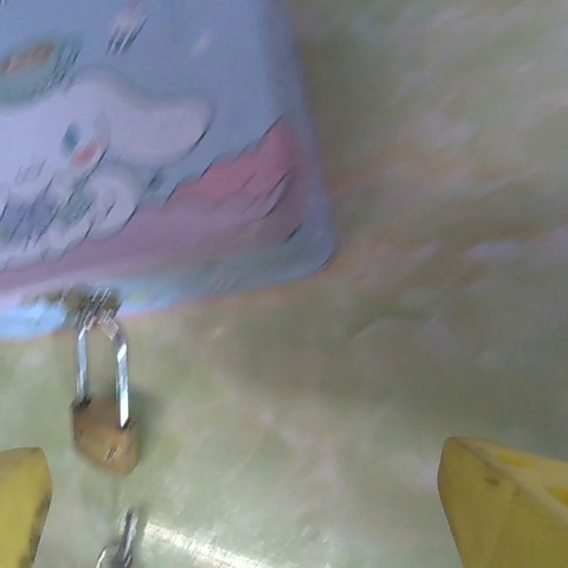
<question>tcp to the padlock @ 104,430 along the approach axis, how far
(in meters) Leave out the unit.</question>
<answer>0.073</answer>
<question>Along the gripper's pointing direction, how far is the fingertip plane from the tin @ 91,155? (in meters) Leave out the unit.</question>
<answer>0.074</answer>
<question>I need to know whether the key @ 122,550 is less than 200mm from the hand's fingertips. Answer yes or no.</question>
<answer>yes</answer>
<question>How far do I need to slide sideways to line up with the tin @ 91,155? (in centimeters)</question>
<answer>left by 4.5</answer>
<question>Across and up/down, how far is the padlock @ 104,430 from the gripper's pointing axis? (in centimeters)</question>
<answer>left by 5.4; down by 5.8</answer>
